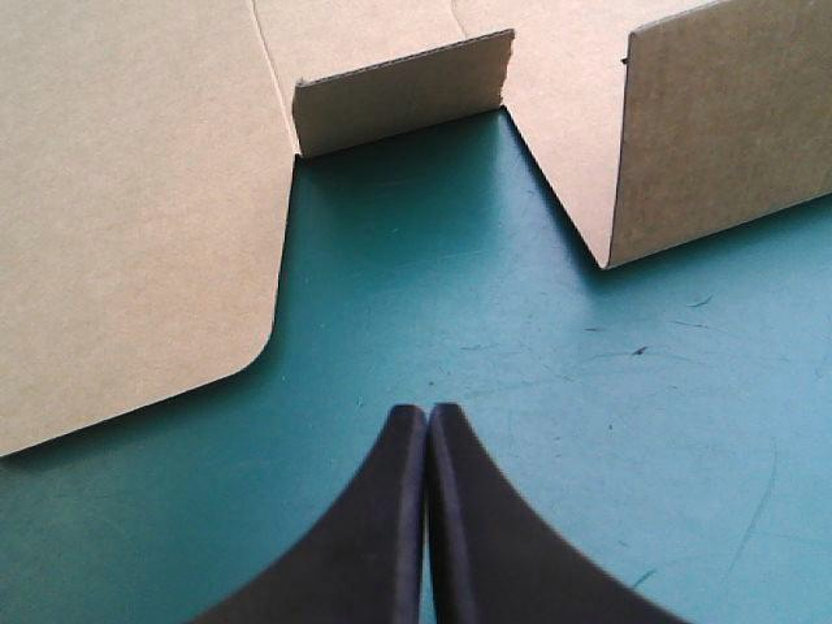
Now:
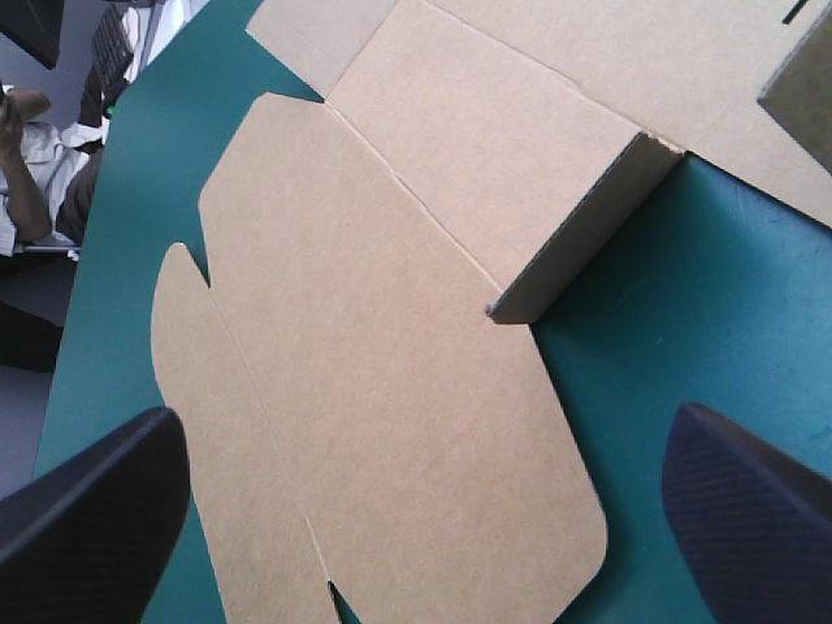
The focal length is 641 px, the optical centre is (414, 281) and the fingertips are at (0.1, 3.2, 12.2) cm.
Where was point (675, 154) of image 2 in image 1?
[499, 96]
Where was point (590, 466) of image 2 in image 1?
[280, 295]
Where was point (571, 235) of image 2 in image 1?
[390, 84]
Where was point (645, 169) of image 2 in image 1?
[480, 80]
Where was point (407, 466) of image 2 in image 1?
[82, 216]
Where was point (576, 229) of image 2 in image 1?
[398, 81]
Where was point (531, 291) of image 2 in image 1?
[323, 113]
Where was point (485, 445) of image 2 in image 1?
[186, 234]
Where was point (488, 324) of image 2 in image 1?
[255, 137]
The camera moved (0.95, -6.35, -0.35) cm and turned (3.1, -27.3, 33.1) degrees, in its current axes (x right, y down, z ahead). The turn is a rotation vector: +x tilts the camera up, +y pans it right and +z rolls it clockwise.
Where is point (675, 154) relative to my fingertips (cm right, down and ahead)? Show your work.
Same point in image 1: (499, 96)
Lens distortion: small
Without the rotation = (499, 96) rotated by (-3.1, 27.3, -33.1) degrees = (701, -5)
Parallax in y = -5 - 154 = -159 px
Pixels from centre = -5 - 281 = -286 px
Depth = (focal length * move down - pixels from centre * move ahead) / parallax = (641 * (-6.35) - (-286) * (-0.35)) / (-159) = (-4070.35 - 100.1) / (-159) = -4170.45 / (-159) = 26.2 cm
Right of the camera = (x - centre x) * depth / focal length = (675 - 414) * 26.2 / 641 = 10.7 cm
Down from the camera = (y - centre y) * depth / focal length = (154 - 281) * 26.2 / 641 = -5.2 cm
Offset = (right, down, depth) - fingertips = (10.7, -5.2, 26.2) - (0.1, 3.2, 12.2) = (10.6, -8.4, 14.0) cm
Between the fingers? no
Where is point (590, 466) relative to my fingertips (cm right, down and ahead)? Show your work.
Same point in image 1: (280, 295)
Lens distortion: small
Without the rotation = (280, 295) rotated by (-3.1, 27.3, -33.1) degrees = (615, 313)
Parallax in y = 313 - 466 = -153 px
Pixels from centre = 313 - 281 = 32 px
Depth = (focal length * move down - pixels from centre * move ahead) / parallax = (641 * (-6.35) - 32 * (-0.35)) / (-153) = (-4070.35 - (-11.2)) / (-153) = -4059.15 / (-153) = 26.5 cm
Right of the camera = (x - centre x) * depth / focal length = (590 - 414) * 26.5 / 641 = 7.3 cm
Down from the camera = (y - centre y) * depth / focal length = (466 - 281) * 26.5 / 641 = 7.6 cm
Offset = (right, down, depth) - fingertips = (7.3, 7.6, 26.5) - (0.1, 3.2, 12.2) = (7.2, 4.4, 14.3) cm
Between the fingers? no
